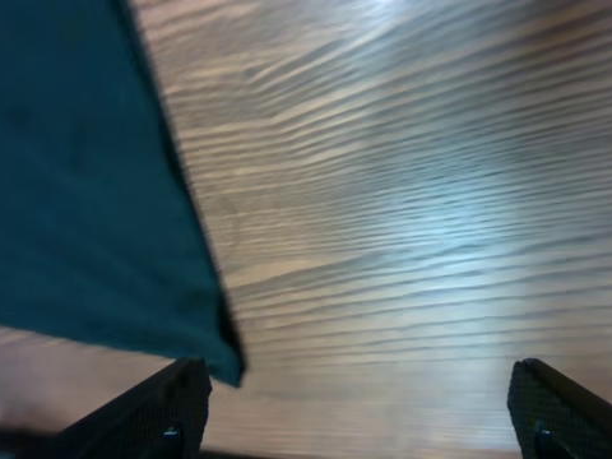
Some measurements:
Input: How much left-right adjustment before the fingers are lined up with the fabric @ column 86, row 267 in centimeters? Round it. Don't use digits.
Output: left by seventeen centimetres
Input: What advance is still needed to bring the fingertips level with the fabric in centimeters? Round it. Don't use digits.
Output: fifteen centimetres
